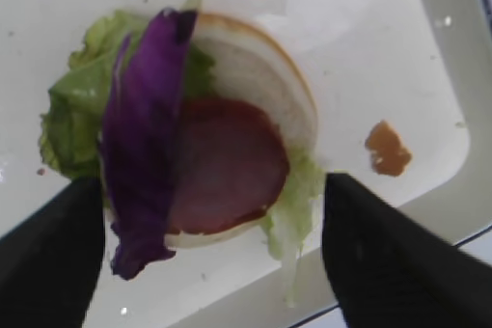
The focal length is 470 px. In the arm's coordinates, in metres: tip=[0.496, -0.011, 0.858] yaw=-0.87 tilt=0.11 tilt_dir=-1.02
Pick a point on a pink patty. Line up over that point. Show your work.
Pink patty: at (225, 167)
Going straight down, the gripper lands at: (203, 153)
Offset right in the picture ≈ 0.008 m
Offset up in the picture ≈ -0.006 m
Picture right, in the arm's axes = (cos(yaw), sin(yaw)) = (cos(-0.87), sin(-0.87)) = (0.645, -0.764)
Picture up, in the arm's axes = (-sin(yaw), cos(yaw)) = (0.764, 0.645)
Move = offset right * picture right + offset up * picture up = 0.008 * (0.645, -0.764) + (-0.006) * (0.764, 0.645) = (0.001, -0.010) m
Goal = tip + move = (0.496, -0.011) + (0.001, -0.010) = (0.497, -0.021) m
Distance to move = sqrt(0.001^2 + (-0.010)^2) = 0.010 m
Lined up before the move (within 0.02 m)? 0.010 < 0.02, so yes
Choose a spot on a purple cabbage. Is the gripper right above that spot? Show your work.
Purple cabbage: at (144, 137)
Going straight down, the gripper lands at: (203, 153)
Offset right in the picture ≈ -0.017 m
Offset up in the picture ≈ 0.009 m
Picture right, in the arm's axes = (cos(yaw), sin(yaw)) = (cos(-0.87), sin(-0.87)) = (0.645, -0.764)
Picture up, in the arm's axes = (-sin(yaw), cos(yaw)) = (0.764, 0.645)
Move = offset right * picture right + offset up * picture up = -0.017 * (0.645, -0.764) + 0.009 * (0.764, 0.645) = (-0.004, 0.019) m
Goal = tip + move = (0.496, -0.011) + (-0.004, 0.019) = (0.492, 0.008) m
Distance to move = sqrt((-0.004)^2 + 0.019^2) = 0.019 m
Lined up (within 0.02 m)? 0.019 < 0.02, so yes
